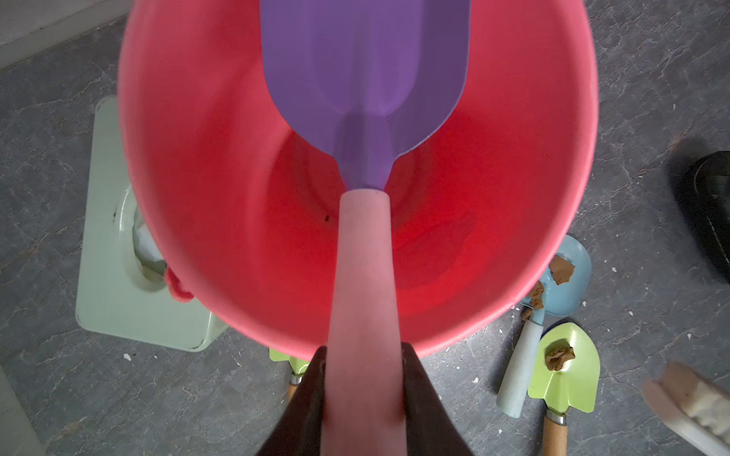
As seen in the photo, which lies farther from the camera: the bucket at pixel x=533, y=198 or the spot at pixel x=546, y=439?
The spot at pixel x=546, y=439.
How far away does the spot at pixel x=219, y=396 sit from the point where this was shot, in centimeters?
Approx. 31.3cm.
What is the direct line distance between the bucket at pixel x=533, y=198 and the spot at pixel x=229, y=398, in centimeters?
Approx. 38.0cm.
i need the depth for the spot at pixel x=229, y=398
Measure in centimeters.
Approx. 31.4cm.
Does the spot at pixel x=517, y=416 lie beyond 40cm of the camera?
No.
